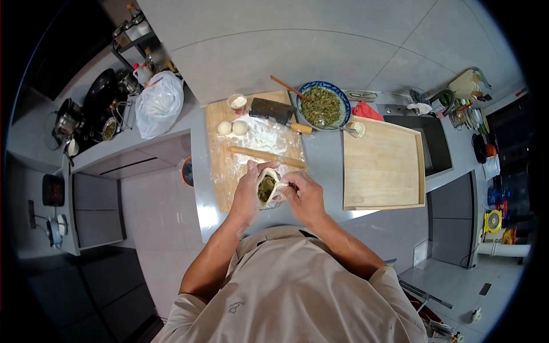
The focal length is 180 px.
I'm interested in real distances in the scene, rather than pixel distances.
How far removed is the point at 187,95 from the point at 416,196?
1.239 metres

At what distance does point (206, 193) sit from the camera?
2.158 ft

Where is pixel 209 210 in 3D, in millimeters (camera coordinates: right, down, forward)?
(-253, 147, 649)

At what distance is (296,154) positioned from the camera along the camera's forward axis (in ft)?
2.162

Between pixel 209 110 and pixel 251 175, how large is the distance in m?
0.501

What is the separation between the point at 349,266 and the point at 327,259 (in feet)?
0.200

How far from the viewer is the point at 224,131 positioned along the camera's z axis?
2.149 ft

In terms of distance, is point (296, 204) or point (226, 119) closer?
point (296, 204)

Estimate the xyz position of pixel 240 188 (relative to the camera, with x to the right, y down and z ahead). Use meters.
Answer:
(-0.064, 0.029, 0.332)

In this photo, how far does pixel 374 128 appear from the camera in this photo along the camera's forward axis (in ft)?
2.290

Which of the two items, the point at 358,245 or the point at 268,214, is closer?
the point at 358,245

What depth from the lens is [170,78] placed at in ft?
1.923

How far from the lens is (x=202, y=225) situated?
63.2cm

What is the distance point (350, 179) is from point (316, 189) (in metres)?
0.402

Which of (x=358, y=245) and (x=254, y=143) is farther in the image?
(x=254, y=143)

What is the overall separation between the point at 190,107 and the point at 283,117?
424 mm

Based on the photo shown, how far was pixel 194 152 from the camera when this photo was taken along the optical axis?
67.2 cm

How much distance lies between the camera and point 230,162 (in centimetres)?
65.4

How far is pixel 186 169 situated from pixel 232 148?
677 millimetres

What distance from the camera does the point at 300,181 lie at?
1.144 feet

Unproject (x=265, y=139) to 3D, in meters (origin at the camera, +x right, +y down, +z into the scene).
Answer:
(-0.032, -0.131, 0.670)
